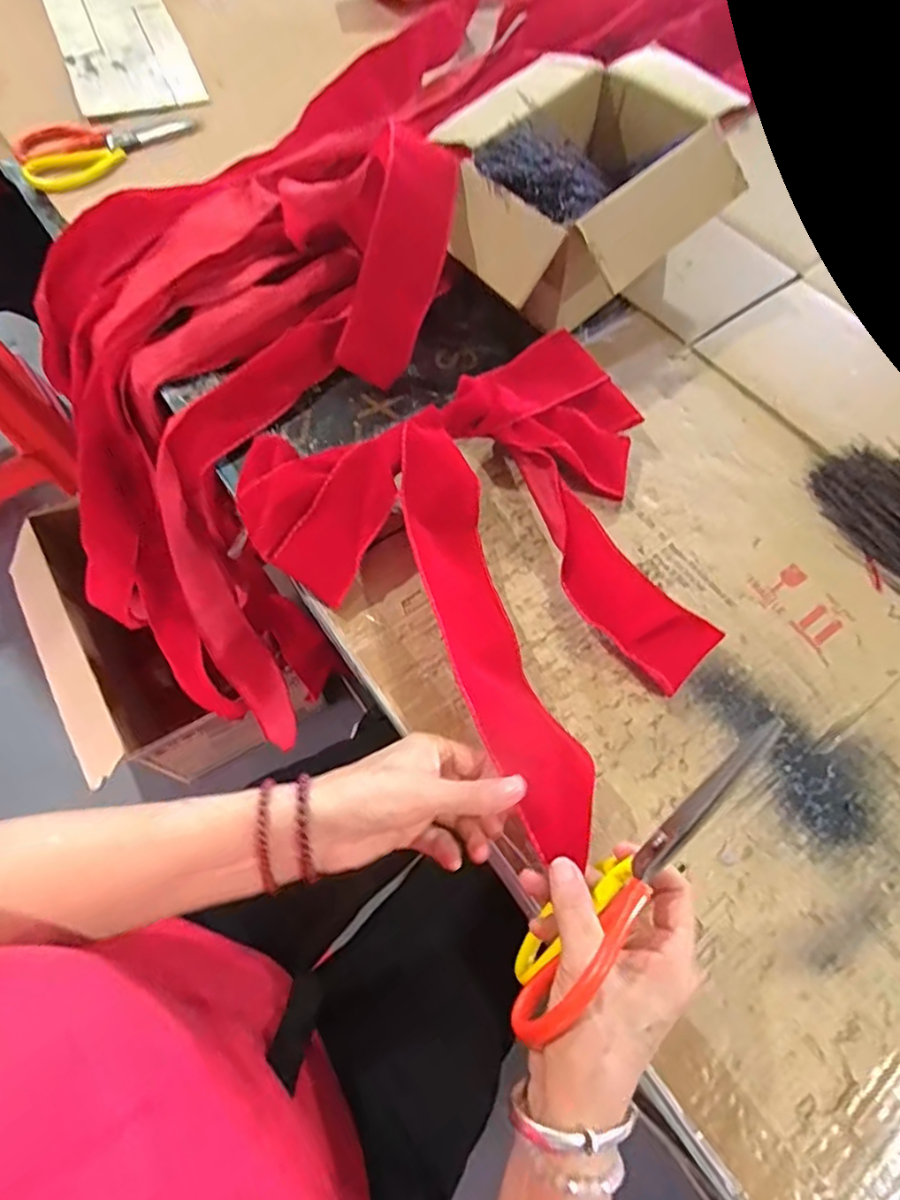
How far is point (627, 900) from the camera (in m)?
0.305
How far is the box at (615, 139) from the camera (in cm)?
57.8
